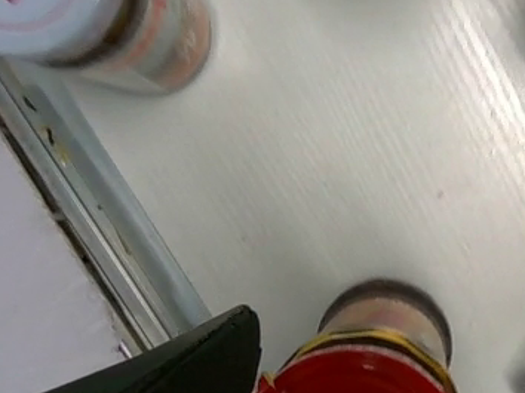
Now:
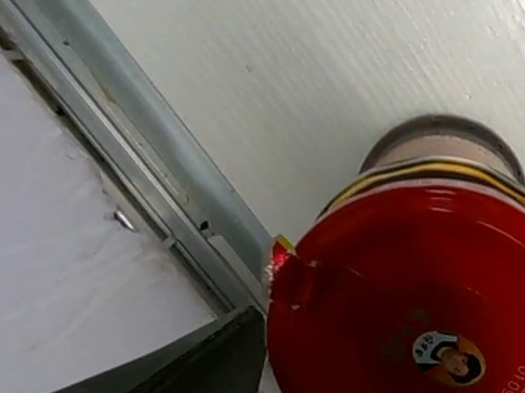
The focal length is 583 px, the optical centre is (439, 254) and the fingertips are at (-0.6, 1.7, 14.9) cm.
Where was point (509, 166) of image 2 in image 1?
[437, 325]
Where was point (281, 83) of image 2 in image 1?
[266, 251]
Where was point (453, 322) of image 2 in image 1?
out of view
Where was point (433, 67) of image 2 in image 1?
[385, 245]
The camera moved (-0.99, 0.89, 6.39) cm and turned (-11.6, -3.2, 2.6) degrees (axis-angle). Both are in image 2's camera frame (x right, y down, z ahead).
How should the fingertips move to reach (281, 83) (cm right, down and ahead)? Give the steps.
In image 1: (266, 251)
Lens distortion: small
With the camera's turn undone = (266, 251) rotated by (11.6, 3.2, -2.6) degrees = (295, 139)
Shift in y = 139 - 83 = 56 px
Pixels from centre = 139 - 254 = -115 px
Depth = (focal length * move down - pixels from centre * move ahead) / shift = (583 * 0.89 - (-115) * 6.39) / 56 = (518.87 - (-734.85)) / 56 = 1253.72 / 56 = 22.4 cm
Right of the camera = (x - centre x) * depth / focal length = (281 - 439) * 22.4 / 583 = -6.1 cm
Down from the camera = (y - centre y) * depth / focal length = (83 - 254) * 22.4 / 583 = -6.6 cm
Offset = (right, down, depth) - fingertips = (-6.1, -6.6, 22.4) - (-0.6, 1.7, 14.9) = (-5.5, -8.3, 7.5) cm
Between the fingers? no
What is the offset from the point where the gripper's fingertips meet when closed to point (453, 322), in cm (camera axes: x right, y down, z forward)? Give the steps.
In image 1: out of view, so can't triangulate
Estimated depth ~ 11.0 cm
Right of the camera = (x - centre x) * depth / focal length = (453 - 439) * 11.0 / 583 = 0.3 cm
Down from the camera = (y - centre y) * depth / focal length = (322 - 254) * 11.0 / 583 = 1.3 cm
Offset = (right, down, depth) - fingertips = (0.3, 1.3, 11.0) - (-0.6, 1.7, 14.9) = (0.9, -0.4, -3.9) cm
Between the fingers? no
